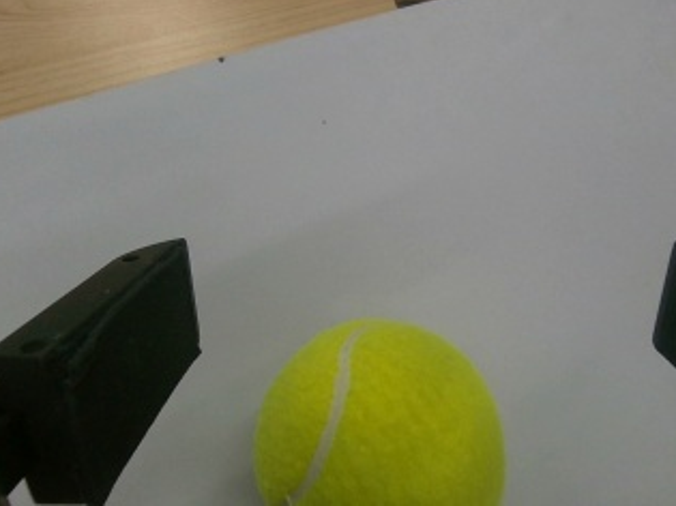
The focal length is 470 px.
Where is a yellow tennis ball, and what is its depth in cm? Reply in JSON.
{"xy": [380, 417], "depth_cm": 10.0}
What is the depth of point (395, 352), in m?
0.110
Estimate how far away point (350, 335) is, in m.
0.119
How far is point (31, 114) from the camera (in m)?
0.184
